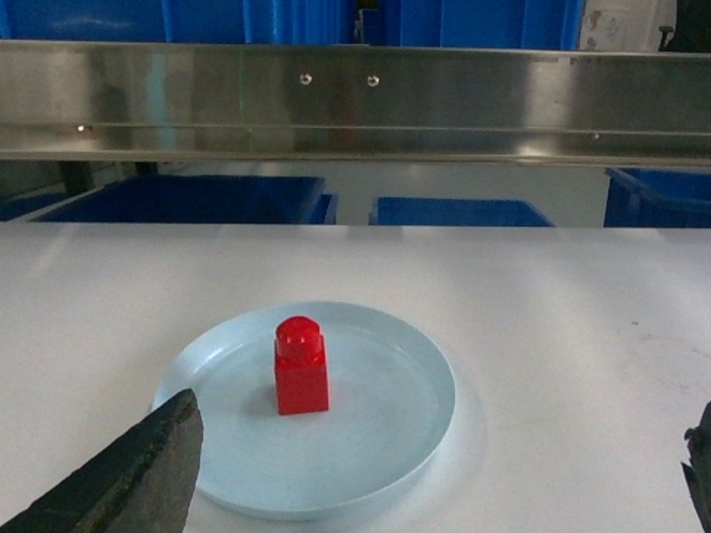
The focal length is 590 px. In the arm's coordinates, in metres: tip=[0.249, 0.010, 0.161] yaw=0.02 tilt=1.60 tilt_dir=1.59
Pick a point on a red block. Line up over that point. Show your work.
Red block: at (301, 370)
Spot straight below the gripper: below the picture
Gap right in the picture ~ -0.066 m
Gap up in the picture ~ 0.202 m
Picture right, in the arm's axes = (cos(yaw), sin(yaw)) = (cos(0.02), sin(0.02)) = (1.000, 0.020)
Picture up, in the arm's axes = (-sin(yaw), cos(yaw)) = (-0.020, 1.000)
Move = gap right * picture right + gap up * picture up = -0.066 * (1.000, 0.020) + 0.202 * (-0.020, 1.000) = (-0.070, 0.201) m
New position = tip + move = (0.249, 0.010) + (-0.070, 0.201) = (0.179, 0.211) m
Length of the move = sqrt((-0.070)**2 + 0.201**2) = 0.213 m
Lined up to begin with (within 0.02 m)? 0.213 >= 0.02, so no
